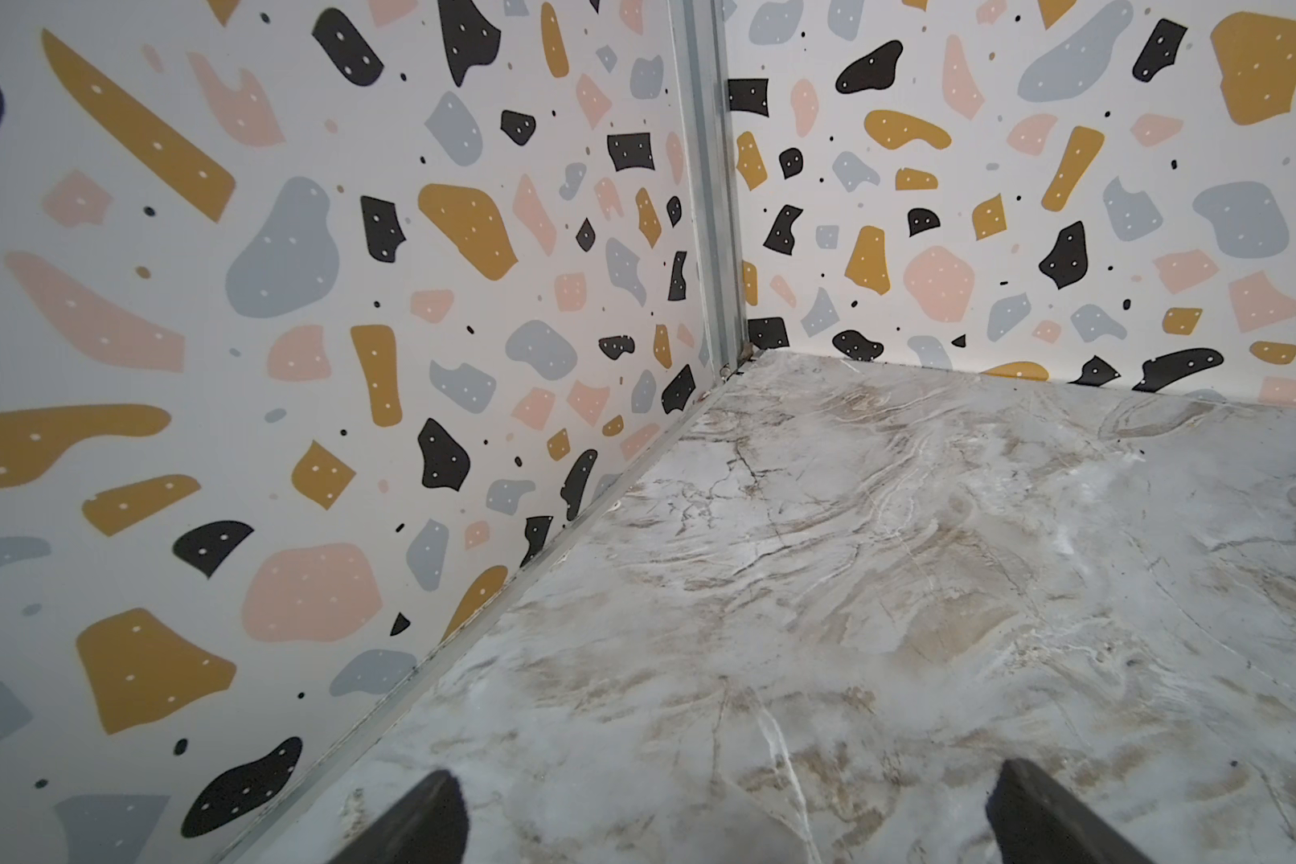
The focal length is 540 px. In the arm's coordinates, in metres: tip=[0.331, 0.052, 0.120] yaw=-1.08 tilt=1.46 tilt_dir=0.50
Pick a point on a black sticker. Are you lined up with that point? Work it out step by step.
Black sticker: at (343, 43)
Spot straight below the gripper: below the image
Error right in the image ≈ -0.164 m
Error up in the image ≈ 0.268 m
Image right, in the arm's axes = (cos(yaw), sin(yaw)) = (cos(-1.08), sin(-1.08)) = (0.471, -0.882)
Image up, in the arm's axes = (-sin(yaw), cos(yaw)) = (0.882, 0.471)
Move = error right * image right + error up * image up = -0.164 * (0.471, -0.882) + 0.268 * (0.882, 0.471) = (0.159, 0.271) m
Goal = tip + move = (0.331, 0.052) + (0.159, 0.271) = (0.490, 0.323) m
Distance to move = sqrt(0.159^2 + 0.271^2) = 0.314 m
Lined up (within 0.02 m)? 0.314 >= 0.02, so no
